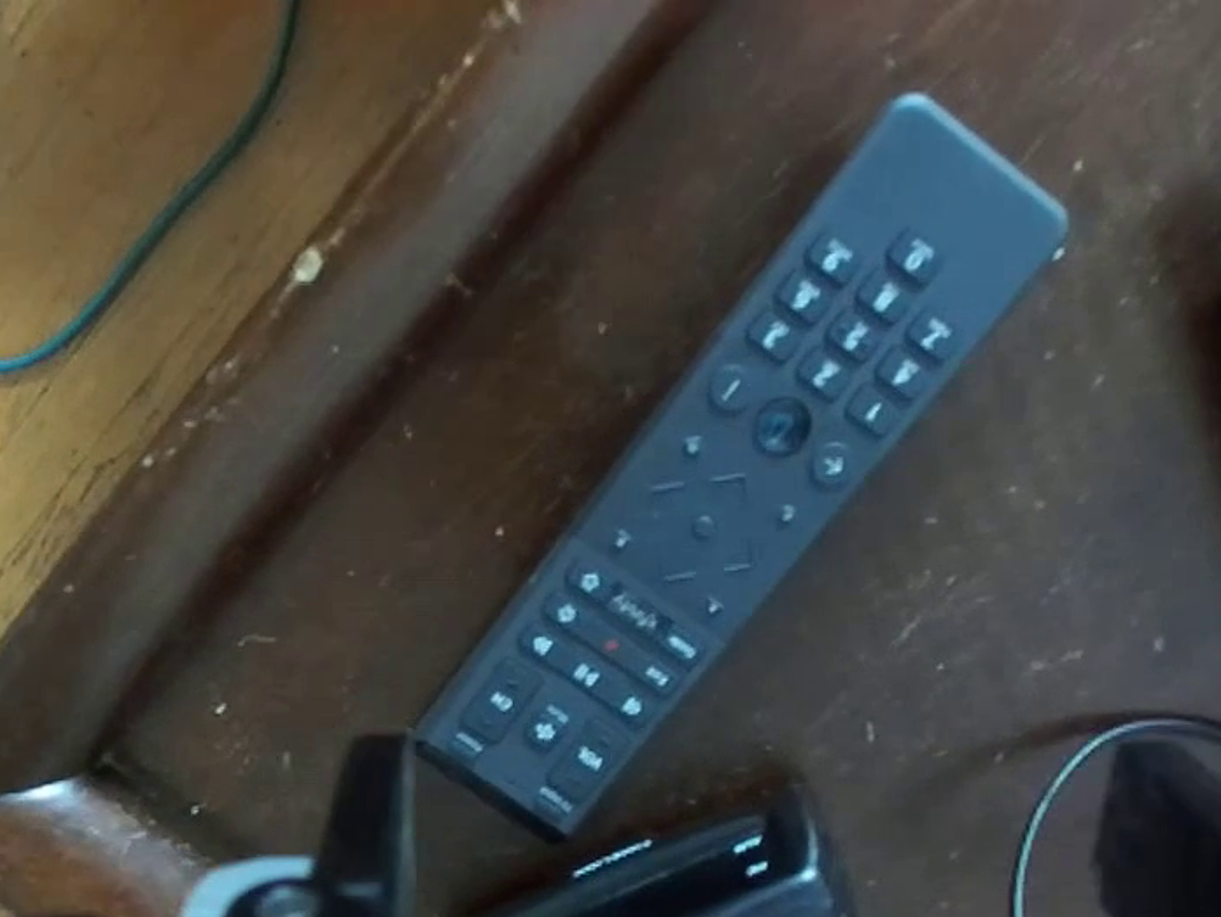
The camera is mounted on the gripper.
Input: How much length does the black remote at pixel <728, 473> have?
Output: 17.5 centimetres
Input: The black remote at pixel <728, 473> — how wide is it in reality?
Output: 4.5 centimetres
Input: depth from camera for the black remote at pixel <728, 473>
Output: 27.6 centimetres
